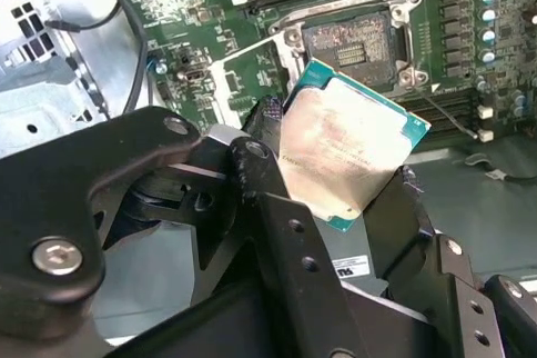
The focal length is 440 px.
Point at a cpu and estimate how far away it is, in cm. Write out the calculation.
Pixel: (338, 155)
Edges: (282, 116), (389, 179)
Apparent span = √((389 - 282)² + (179 - 116)²) = 124 px
Actual span ≈ 4.2 cm
Distance from the camera = focal length × actual span / apparent span = 440 × 4.2 / 124 = 14.9 cm
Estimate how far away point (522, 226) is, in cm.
27.0
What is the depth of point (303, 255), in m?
0.080
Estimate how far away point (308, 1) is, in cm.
28.7
